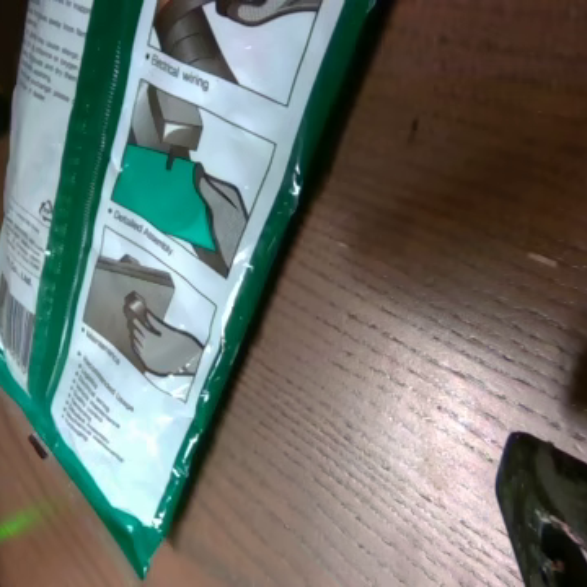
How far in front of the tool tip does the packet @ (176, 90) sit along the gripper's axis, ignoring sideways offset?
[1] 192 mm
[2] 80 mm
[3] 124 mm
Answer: [2]
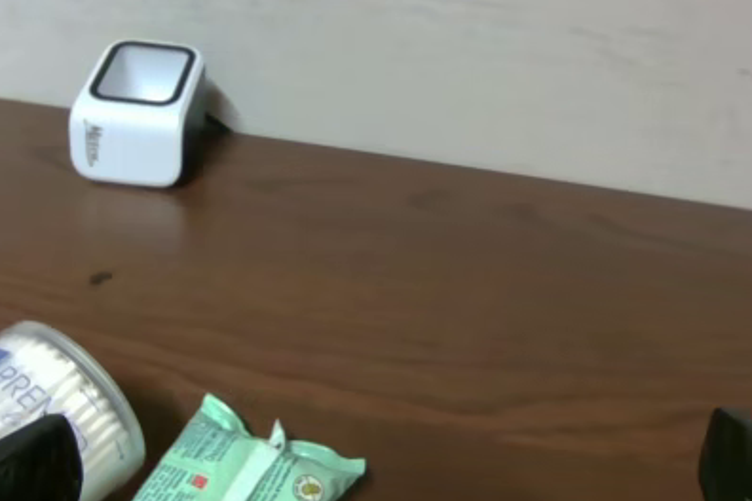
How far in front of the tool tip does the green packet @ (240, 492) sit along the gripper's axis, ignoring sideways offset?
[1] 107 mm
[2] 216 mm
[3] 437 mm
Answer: [1]
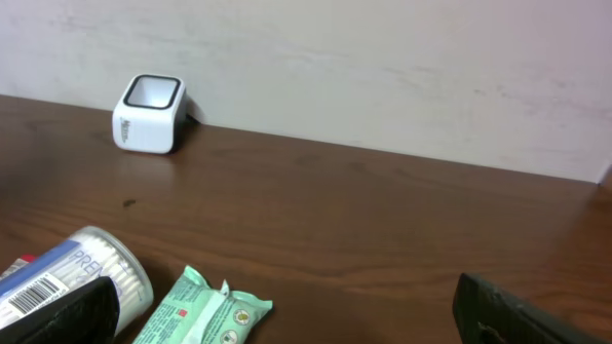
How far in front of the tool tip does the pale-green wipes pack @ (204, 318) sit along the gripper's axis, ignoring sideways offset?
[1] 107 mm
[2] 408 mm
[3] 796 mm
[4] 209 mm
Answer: [1]
